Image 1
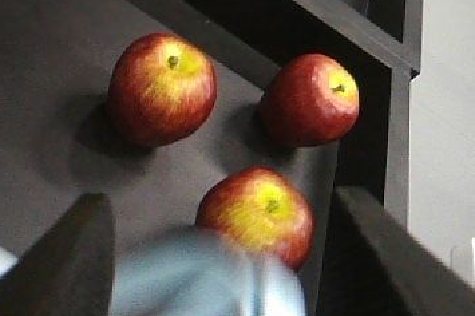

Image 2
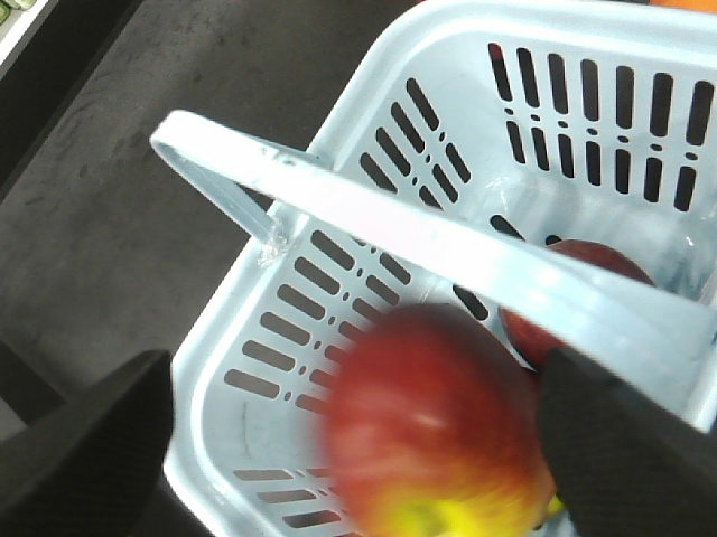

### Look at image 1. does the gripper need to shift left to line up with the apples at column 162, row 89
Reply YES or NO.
YES

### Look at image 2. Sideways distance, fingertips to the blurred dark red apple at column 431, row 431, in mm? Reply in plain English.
Just about 23 mm to the right.

